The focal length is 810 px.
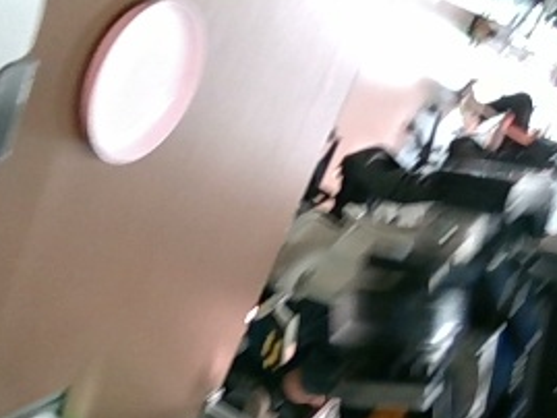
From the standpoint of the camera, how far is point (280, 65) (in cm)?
124.3

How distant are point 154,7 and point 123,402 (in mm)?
682

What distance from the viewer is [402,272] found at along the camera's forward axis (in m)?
0.23

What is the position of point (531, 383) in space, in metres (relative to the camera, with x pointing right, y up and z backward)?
(0.091, -0.063, -0.278)

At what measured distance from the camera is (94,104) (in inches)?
33.89

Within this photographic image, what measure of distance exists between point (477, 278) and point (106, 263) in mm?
847

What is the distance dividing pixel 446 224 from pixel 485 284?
2.4 cm

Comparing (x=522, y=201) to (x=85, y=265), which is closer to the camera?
(x=522, y=201)

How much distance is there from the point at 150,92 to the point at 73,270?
0.23 m

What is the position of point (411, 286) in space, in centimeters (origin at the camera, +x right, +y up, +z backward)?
(3.9, -2.3, -23.2)

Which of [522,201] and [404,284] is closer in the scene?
[404,284]

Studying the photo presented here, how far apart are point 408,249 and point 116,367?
1045mm

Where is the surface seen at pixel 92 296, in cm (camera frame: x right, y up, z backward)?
(-23.4, -11.4, -105.6)

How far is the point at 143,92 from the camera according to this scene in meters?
0.94

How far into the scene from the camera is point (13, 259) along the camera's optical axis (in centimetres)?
87.4

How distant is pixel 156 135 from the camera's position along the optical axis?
0.99 m

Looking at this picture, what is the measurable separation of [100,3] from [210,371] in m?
0.97

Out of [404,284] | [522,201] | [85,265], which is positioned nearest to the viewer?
[404,284]

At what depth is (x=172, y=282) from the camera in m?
1.26

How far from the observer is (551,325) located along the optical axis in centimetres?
27.9

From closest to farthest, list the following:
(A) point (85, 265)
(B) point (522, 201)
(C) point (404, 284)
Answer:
(C) point (404, 284) < (B) point (522, 201) < (A) point (85, 265)

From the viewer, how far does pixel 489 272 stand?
0.26 metres
